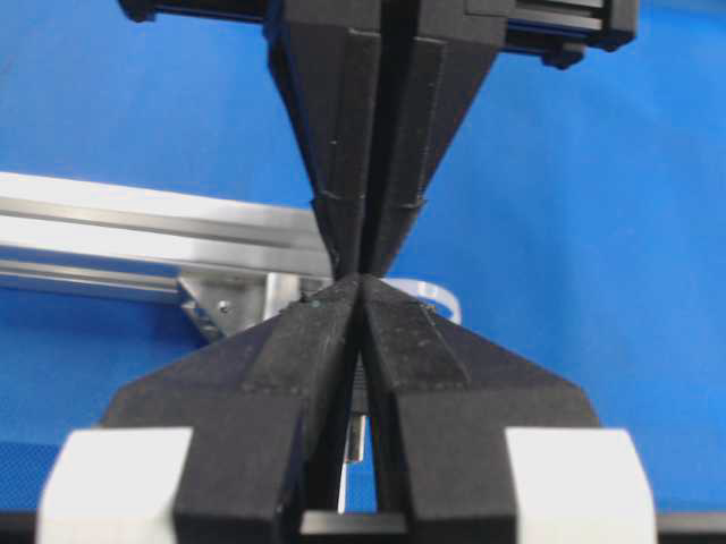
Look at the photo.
Say which is nearer to the lens: the point at 412,158 or the point at 227,304.
=> the point at 412,158
Say which is nearer to the lens: the point at 304,183 or the point at 369,485.
=> the point at 369,485
Say which is nearer to the lens: the point at 560,430 or the point at 405,263.
=> the point at 560,430
What's the range from the camera to the point at 711,109?
=> ~14.9 inches
How far is the point at 405,263 away from the point at 412,158?
=> ~4.0 inches
Could you tell me how far apart the point at 711,109 and the point at 227,304 really are?
=> ~11.2 inches
